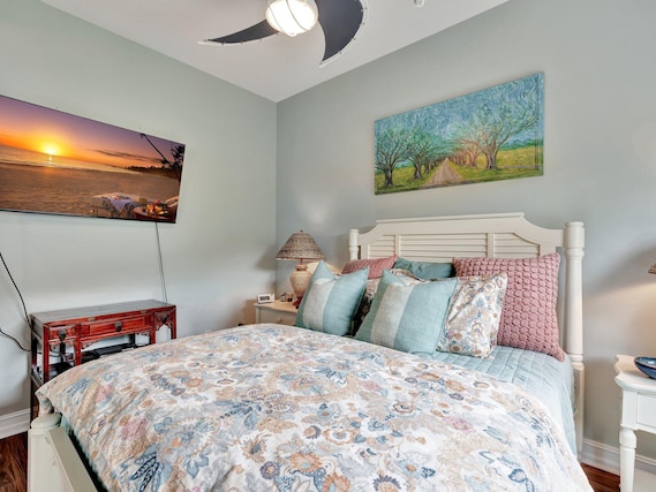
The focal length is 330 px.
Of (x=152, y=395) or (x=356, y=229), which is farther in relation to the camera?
(x=356, y=229)

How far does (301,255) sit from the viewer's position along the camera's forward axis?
9.53 feet

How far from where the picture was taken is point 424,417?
33.7 inches

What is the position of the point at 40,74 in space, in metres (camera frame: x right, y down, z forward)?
(-1.92, -1.15, 2.14)

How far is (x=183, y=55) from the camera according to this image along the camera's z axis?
108 inches

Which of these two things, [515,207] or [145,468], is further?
[515,207]

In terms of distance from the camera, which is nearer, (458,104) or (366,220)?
(458,104)

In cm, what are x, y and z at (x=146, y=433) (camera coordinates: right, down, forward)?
(-46, 48, 82)

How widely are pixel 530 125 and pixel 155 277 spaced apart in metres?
2.96

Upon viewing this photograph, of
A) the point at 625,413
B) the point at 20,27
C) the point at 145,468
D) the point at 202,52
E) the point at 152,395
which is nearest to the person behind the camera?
the point at 145,468

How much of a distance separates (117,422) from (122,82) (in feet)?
8.53

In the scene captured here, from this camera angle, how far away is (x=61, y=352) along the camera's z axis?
2.04 meters

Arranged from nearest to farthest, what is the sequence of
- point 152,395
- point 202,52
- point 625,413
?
point 152,395, point 625,413, point 202,52

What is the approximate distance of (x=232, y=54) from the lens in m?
2.71

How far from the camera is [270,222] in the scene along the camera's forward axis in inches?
143

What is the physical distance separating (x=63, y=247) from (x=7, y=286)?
0.38 m

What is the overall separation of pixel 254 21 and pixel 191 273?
2.09 metres

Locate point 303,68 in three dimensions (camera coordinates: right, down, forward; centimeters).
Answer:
(-22, -159, 293)

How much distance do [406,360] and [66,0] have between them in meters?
3.01

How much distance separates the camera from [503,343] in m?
1.71

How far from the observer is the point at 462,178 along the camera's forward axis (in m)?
2.32

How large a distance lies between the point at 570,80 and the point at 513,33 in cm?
49

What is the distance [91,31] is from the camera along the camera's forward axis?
7.68ft
